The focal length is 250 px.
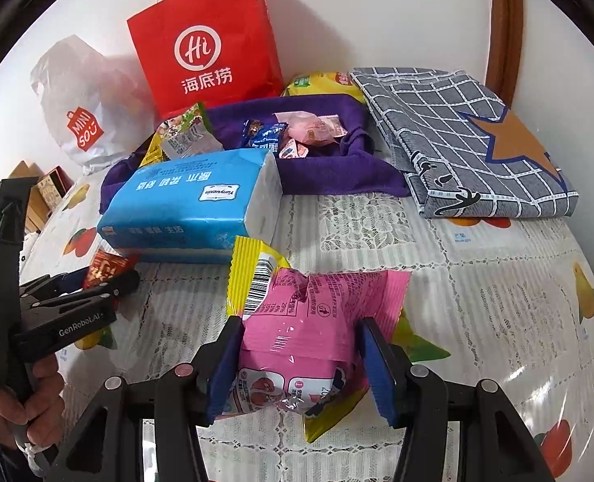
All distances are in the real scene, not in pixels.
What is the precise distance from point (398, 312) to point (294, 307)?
0.06 meters

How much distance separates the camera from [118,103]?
32.3 centimetres

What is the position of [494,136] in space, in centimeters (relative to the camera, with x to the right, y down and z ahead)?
(27.1, -15.1, 24.6)

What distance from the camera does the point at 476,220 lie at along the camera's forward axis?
0.625 ft

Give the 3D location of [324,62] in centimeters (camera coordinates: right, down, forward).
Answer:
(5.1, -35.0, 39.8)

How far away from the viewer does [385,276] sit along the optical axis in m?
0.13

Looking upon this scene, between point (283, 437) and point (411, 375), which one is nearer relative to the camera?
point (411, 375)

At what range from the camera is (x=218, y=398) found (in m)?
0.07

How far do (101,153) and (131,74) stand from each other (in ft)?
0.57

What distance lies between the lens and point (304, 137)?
24.1cm

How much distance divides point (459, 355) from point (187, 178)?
0.754 feet

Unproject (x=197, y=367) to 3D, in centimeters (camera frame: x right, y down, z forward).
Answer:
(-3.5, 4.3, 7.4)

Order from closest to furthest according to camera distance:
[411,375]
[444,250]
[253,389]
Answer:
[411,375] < [253,389] < [444,250]

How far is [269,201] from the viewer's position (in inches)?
7.59

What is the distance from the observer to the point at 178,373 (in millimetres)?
69

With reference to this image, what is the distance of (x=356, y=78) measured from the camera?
306 mm

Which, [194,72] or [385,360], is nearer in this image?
[385,360]

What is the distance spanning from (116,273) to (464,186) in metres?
0.31

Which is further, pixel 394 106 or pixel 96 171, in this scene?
pixel 96 171

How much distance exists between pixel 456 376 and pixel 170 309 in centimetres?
20.8

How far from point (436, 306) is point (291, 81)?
1.318ft

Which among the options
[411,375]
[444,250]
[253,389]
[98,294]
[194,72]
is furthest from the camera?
[194,72]

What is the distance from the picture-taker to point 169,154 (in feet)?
0.80
